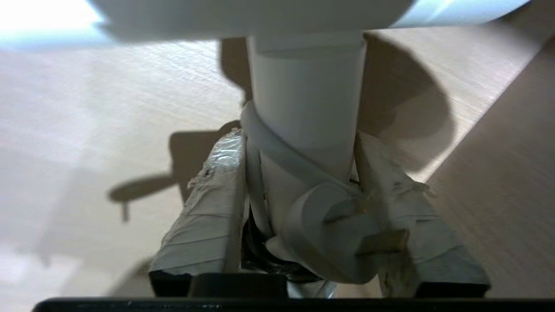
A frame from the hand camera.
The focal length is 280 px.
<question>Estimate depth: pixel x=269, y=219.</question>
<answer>10.1 cm</answer>
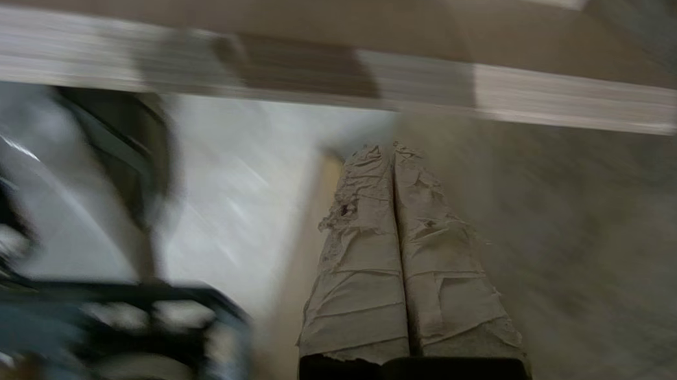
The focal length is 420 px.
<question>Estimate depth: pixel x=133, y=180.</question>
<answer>52.0 cm</answer>
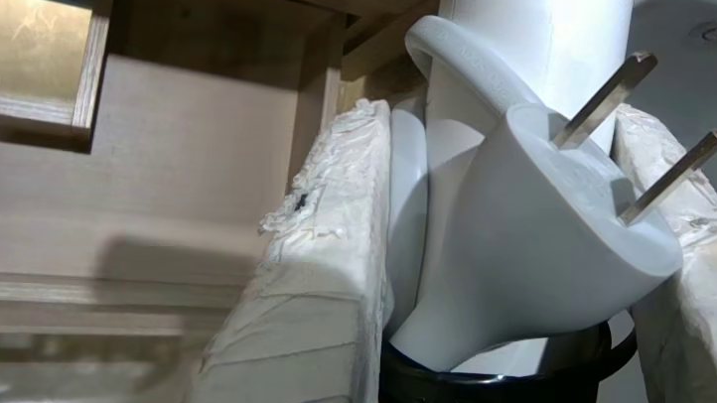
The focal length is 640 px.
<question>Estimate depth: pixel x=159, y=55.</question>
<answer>80.1 cm</answer>
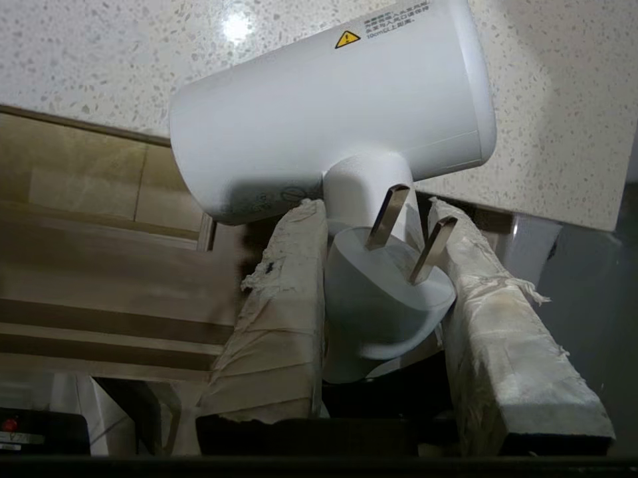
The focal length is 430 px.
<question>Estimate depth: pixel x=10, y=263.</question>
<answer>74.9 cm</answer>
